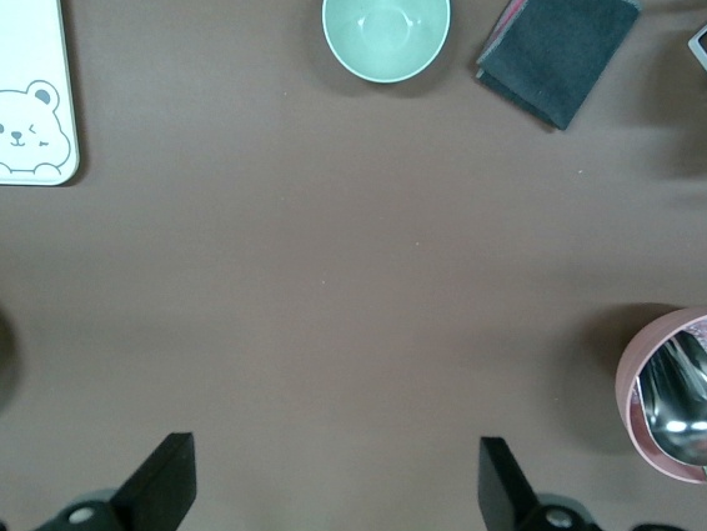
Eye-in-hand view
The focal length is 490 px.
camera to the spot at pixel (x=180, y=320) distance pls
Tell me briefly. 58.9 cm, roughly.
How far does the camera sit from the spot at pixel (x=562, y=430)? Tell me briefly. 59.0 cm.
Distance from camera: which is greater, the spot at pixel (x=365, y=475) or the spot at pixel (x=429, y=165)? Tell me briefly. The spot at pixel (x=365, y=475) is the more distant one.
